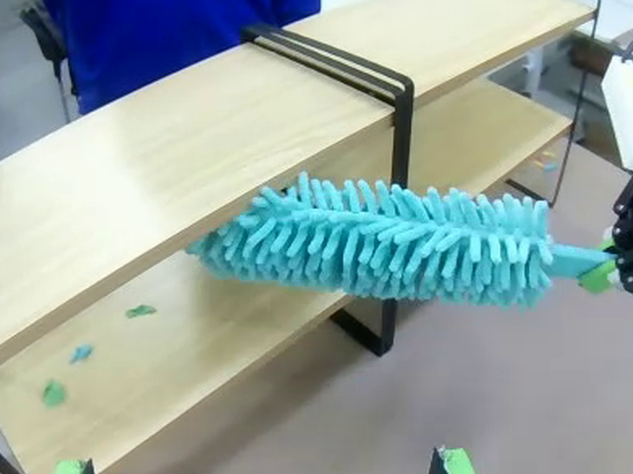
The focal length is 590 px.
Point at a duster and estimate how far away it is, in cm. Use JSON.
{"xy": [397, 241], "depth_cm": 39.1}
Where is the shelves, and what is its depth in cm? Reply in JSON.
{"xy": [233, 138], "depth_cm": 44.1}
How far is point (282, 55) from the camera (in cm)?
52.7
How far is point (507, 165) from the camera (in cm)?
67.1
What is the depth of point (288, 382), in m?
0.70
